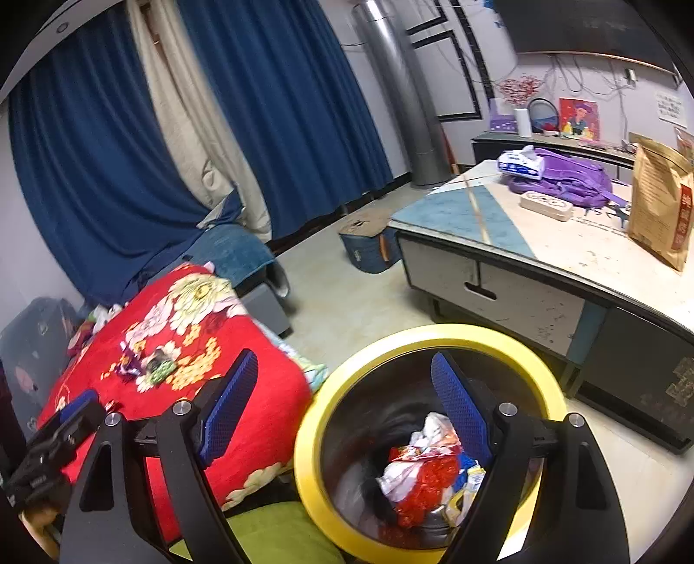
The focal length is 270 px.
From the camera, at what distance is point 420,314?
3.381 ft

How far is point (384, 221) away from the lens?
1284 mm

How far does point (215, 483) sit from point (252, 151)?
1883 mm

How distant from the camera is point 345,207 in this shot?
218.2 cm

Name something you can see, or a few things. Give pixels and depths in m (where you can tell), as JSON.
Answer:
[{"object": "brown paper bag", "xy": [659, 208]}, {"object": "low table", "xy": [560, 260], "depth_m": 0.404}, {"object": "small blue box", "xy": [369, 243], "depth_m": 1.262}, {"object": "yellow-rimmed trash bin", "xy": [434, 334], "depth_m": 0.300}, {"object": "purple bag", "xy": [564, 178]}]

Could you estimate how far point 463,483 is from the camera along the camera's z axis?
281 mm

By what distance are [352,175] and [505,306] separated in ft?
5.806

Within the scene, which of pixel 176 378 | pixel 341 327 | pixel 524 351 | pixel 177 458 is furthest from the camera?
pixel 341 327

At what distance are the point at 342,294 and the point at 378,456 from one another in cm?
99.3

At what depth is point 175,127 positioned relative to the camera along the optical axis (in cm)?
119.4

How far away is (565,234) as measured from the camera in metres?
0.448

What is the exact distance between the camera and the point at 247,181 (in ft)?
5.452

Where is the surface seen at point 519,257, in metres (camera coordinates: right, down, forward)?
(0.363, -0.057, 0.468)

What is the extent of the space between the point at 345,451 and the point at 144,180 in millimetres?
1884

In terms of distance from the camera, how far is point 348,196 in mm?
2092

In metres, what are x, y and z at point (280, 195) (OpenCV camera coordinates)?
(-0.472, -0.652, 1.822)

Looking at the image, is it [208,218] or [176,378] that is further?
[208,218]

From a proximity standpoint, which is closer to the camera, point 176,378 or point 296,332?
point 176,378
